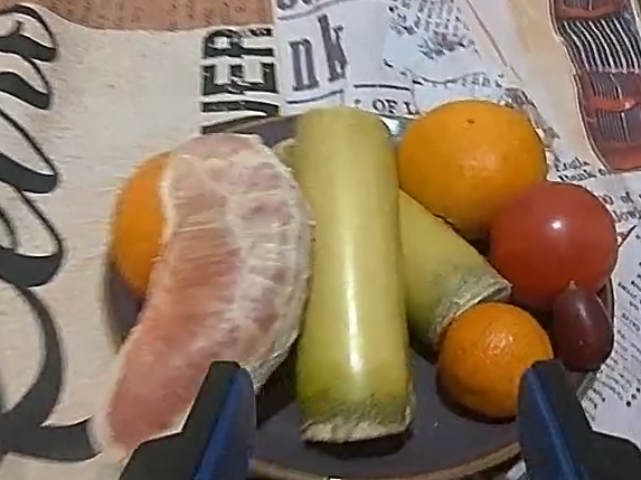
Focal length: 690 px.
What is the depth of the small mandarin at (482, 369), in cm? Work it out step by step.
True span ≈ 3.6 cm
Edges: (459, 405), (521, 309)
Apparent span = √((521 − 459)² + (405 − 309)²) = 114 px
Distance = focal length × true span ÷ apparent span = 690 × 3.6 ÷ 114 = 21.8 cm
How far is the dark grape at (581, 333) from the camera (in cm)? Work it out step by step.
True span ≈ 3.0 cm
Edges: (570, 287), (592, 372)
Apparent span = √((592 − 570)² + (372 − 287)²) = 88 px
Distance = focal length × true span ÷ apparent span = 690 × 3.0 ÷ 88 = 23.5 cm
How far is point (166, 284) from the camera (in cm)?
19.3
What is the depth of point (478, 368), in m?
0.21
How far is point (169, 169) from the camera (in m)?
0.21
